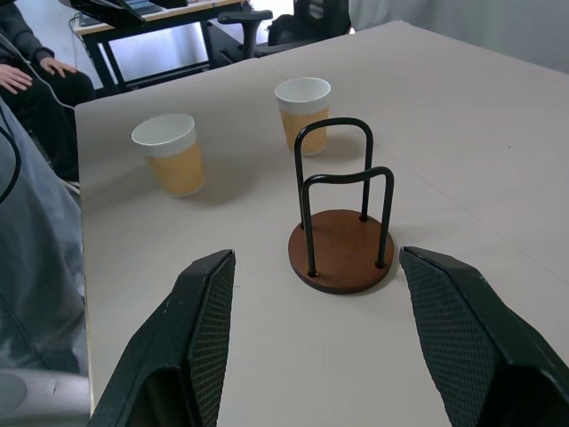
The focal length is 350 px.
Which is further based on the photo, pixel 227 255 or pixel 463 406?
pixel 227 255

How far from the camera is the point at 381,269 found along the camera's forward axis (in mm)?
300

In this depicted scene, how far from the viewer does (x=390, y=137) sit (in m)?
0.45

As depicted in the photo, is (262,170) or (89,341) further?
(262,170)

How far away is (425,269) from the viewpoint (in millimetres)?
89

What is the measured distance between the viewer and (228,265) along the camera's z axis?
94mm

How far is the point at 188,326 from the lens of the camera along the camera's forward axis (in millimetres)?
66

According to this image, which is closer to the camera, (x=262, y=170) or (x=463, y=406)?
(x=463, y=406)

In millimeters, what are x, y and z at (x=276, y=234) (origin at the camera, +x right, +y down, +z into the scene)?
(-3, 20, 346)

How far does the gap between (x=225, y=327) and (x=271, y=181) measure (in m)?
0.33

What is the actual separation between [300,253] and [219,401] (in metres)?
0.24

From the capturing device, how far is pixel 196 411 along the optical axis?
0.06 m

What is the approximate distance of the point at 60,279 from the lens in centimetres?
69.9

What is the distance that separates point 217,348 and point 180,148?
1.091ft

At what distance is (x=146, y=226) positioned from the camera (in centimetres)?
38.0

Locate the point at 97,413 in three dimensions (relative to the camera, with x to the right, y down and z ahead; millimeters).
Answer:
(-29, 32, 56)

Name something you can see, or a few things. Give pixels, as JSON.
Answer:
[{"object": "office chair", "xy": [244, 18]}]

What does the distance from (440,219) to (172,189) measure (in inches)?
11.44
